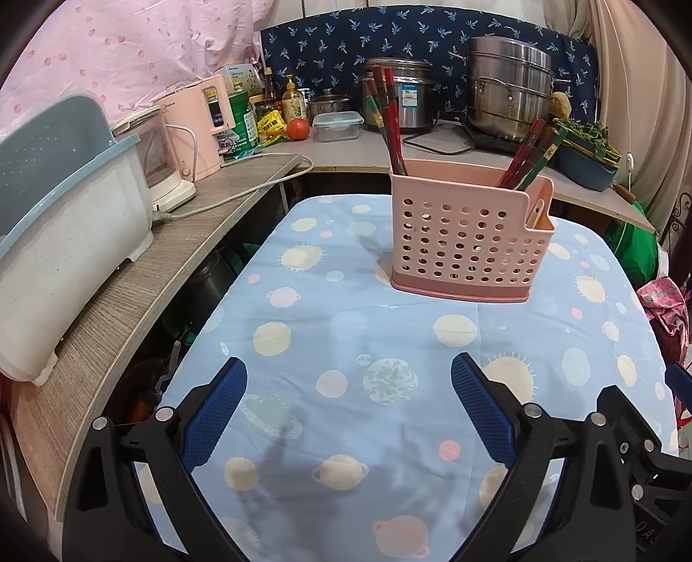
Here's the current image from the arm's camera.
Please report the distance between the lens and point (395, 151). No need to be exact. Reply in plain English.
It's 254 mm away.

In terms of depth, which comes first from the camera: point (565, 325) or point (414, 425)? Reply in plain English.
Point (414, 425).

What's nearer the camera in this picture, point (252, 162) or point (359, 495)? Reply in plain English.
Closer: point (359, 495)

How far is point (181, 219) from me, looking through this camera? No need to be exact. Reply in plain English.
The depth is 394 mm.

I want to know how far point (302, 267) is from the camera. No need to be exact. Reply in plain English.
The camera is 373 mm from point (302, 267).

How far apart are point (252, 162) and point (565, 325) in real space, point to point? No need to be exact. Reply in plain English.
My estimate is 686 mm.

